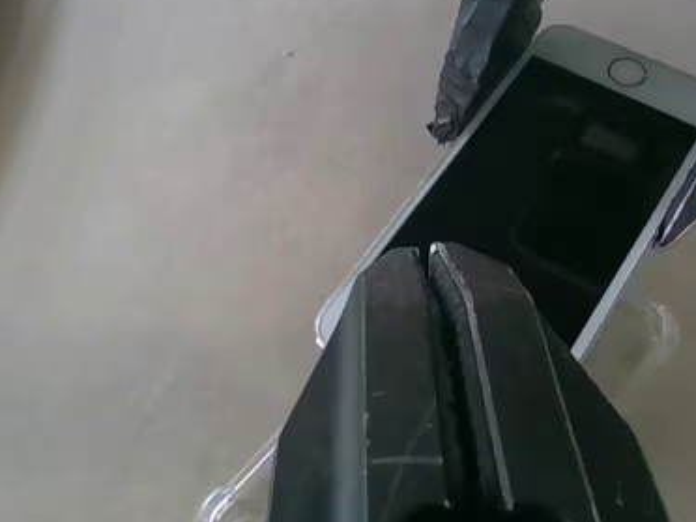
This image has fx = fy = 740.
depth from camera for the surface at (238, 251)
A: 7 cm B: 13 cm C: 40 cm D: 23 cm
D
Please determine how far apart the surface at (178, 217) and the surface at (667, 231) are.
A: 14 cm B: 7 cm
A
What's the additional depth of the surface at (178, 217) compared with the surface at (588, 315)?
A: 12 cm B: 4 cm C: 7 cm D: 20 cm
C
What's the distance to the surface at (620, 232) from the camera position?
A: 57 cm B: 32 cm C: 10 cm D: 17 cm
D
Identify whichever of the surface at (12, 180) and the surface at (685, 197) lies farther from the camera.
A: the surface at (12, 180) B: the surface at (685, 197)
A
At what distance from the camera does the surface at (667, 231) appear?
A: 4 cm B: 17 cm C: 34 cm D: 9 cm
B
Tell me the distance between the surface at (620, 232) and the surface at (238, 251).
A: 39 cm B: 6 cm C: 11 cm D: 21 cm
C
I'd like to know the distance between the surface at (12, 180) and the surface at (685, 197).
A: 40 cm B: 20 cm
B
